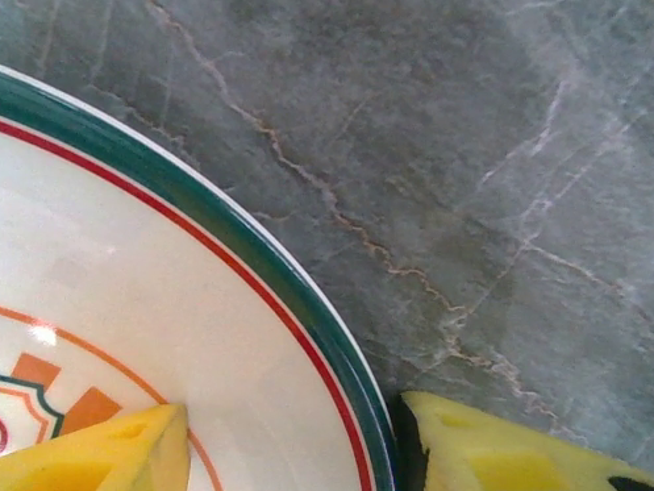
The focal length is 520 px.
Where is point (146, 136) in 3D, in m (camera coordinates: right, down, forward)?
(-0.026, -0.016, 0.073)

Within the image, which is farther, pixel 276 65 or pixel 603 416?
pixel 603 416

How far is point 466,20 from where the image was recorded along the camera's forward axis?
0.067 m

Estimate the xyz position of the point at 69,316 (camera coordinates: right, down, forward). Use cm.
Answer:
(-4.0, 1.1, 7.8)

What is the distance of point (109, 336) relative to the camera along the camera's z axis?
3.15 inches

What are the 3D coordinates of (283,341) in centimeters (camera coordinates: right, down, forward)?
(-0.7, 1.5, 8.1)

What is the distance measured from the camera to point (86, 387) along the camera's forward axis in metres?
0.084

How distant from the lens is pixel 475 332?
87mm

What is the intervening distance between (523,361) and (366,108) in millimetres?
50

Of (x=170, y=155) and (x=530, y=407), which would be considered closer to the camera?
(x=170, y=155)

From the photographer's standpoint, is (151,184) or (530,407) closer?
(151,184)

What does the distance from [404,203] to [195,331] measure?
3.8 centimetres

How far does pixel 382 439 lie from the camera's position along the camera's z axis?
0.294 ft

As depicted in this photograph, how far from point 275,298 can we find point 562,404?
0.179 ft

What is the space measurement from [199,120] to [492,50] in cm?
4.1

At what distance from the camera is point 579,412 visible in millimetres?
94

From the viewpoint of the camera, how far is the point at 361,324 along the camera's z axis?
8.7 cm

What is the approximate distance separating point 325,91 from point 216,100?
15 millimetres

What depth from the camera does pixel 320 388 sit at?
85 millimetres

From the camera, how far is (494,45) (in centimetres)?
6.8

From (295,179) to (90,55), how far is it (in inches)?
1.31
